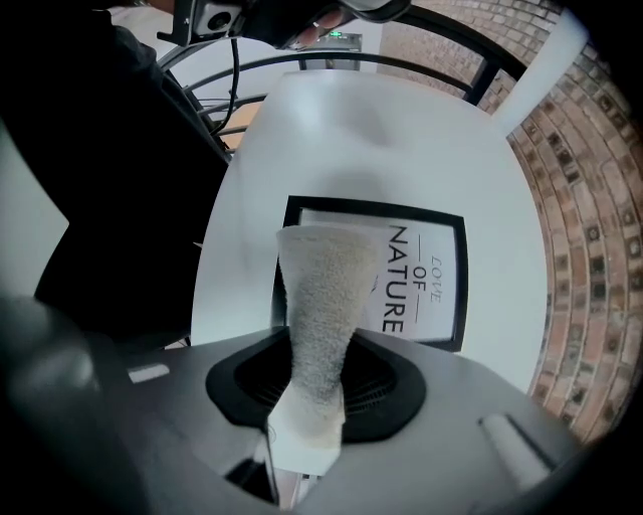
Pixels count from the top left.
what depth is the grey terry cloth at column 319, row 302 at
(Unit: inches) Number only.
3.3
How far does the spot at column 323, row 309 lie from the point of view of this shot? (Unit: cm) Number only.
8.4
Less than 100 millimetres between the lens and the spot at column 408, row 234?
Nope.
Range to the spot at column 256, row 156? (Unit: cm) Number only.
17.9
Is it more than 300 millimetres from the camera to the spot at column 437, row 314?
Nope.
